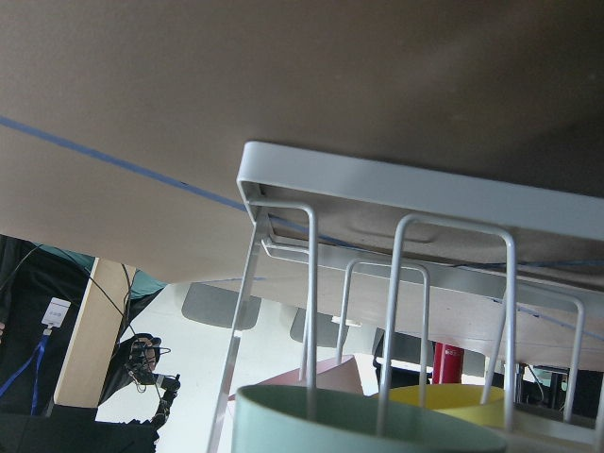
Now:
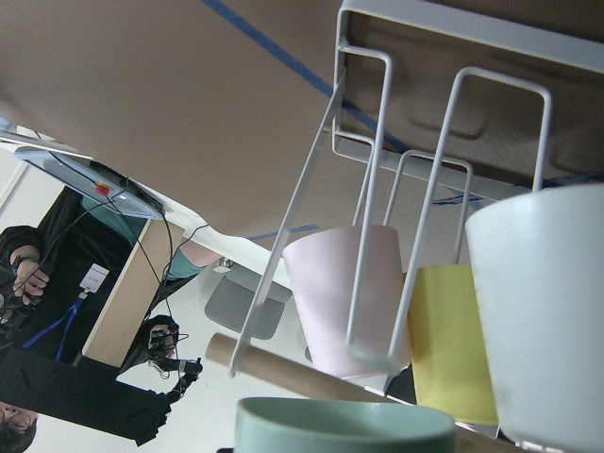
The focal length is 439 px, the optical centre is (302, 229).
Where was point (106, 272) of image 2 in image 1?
[67, 304]
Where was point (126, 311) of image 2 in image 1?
[94, 350]
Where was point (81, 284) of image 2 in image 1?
[43, 321]
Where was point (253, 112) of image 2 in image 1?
[167, 217]
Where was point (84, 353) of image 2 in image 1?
[56, 400]
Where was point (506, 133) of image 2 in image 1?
[461, 242]
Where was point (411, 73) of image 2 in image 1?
[339, 203]
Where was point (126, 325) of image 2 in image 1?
[96, 363]
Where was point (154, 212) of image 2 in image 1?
hidden
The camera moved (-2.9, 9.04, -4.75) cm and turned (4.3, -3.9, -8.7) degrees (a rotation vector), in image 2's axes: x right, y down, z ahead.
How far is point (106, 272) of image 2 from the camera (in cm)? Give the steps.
Match in image 1: (67, 304)
Lens distortion: small
With the camera's turn undone = (67, 304) rotated by (-4.3, 3.9, 8.7) degrees = (91, 301)
Shift in y = 301 - 272 = 29 px
Pixels from centre = 301 - 229 = 72 px
Depth = (focal length · move down - pixels from centre · move ahead) / shift = (439 · 9.04 - 72 · (-4.75)) / 29 = (3968.56 - (-342)) / 29 = 4310.56 / 29 = 148.6 cm
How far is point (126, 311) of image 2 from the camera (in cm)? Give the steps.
Match in image 1: (94, 350)
Lens distortion: small
With the camera's turn undone = (94, 350) rotated by (-4.3, 3.9, 8.7) degrees = (108, 351)
Shift in y = 351 - 311 = 40 px
Pixels from centre = 351 - 229 = 122 px
Depth = (focal length · move down - pixels from centre · move ahead) / shift = (439 · 9.04 - 122 · (-4.75)) / 40 = (3968.56 - (-579.5)) / 40 = 4548.06 / 40 = 113.7 cm
